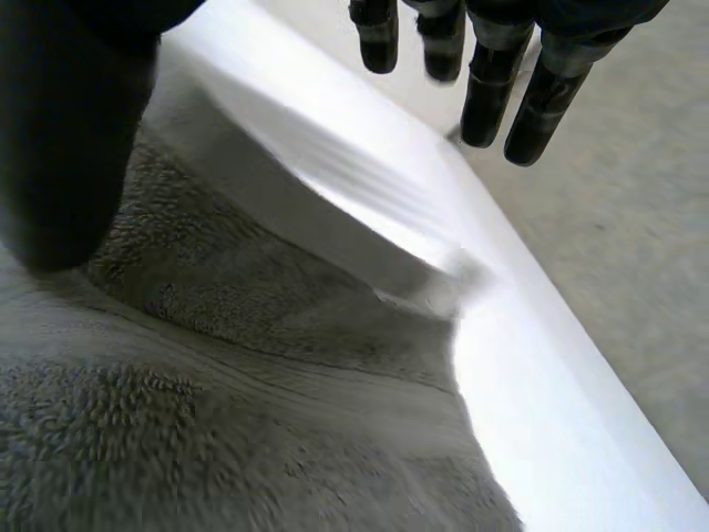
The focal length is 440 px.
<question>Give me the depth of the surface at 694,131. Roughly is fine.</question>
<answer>About 22 inches</answer>
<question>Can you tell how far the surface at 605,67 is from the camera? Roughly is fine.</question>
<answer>About 27 inches</answer>
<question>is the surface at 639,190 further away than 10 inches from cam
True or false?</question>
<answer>True</answer>
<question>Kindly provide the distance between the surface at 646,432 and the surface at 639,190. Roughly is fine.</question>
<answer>About 13 inches</answer>
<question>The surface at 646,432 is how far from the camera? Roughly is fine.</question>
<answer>About 19 inches</answer>
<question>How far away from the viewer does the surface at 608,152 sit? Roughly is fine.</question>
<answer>About 25 inches</answer>
